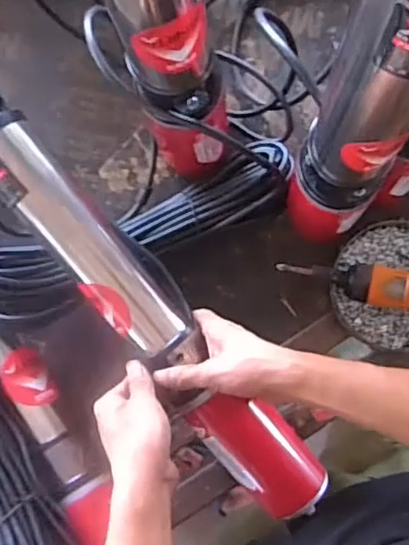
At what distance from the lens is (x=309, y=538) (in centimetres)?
55.4

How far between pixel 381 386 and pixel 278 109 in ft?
1.19

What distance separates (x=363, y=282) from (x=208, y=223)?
0.565 feet

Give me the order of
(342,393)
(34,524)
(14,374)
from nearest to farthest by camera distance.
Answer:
(342,393), (34,524), (14,374)

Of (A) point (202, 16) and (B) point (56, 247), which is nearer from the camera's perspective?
(A) point (202, 16)

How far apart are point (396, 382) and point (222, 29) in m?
0.48

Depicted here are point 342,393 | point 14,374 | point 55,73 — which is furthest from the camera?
point 55,73

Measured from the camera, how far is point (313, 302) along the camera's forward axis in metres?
0.68

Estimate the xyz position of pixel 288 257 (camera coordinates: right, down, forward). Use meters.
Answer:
(0.096, -0.016, 0.683)

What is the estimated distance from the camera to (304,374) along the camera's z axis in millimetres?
496

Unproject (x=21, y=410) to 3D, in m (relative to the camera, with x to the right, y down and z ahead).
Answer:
(-0.185, 0.142, 0.628)

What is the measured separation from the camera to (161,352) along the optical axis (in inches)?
22.59

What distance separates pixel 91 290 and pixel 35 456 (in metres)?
0.18

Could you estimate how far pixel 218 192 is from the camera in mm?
654

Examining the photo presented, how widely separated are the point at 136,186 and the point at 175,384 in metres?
0.26

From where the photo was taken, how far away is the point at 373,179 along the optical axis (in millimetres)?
484

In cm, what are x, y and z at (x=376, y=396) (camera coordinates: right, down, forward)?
(13.7, 9.9, 46.3)

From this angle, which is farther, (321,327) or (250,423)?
(321,327)

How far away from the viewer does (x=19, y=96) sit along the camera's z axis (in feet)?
2.45

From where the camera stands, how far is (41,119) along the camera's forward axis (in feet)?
2.42

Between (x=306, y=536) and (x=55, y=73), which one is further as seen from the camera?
(x=55, y=73)

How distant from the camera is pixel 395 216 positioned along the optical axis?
2.252 ft

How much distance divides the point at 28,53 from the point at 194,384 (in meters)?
0.45
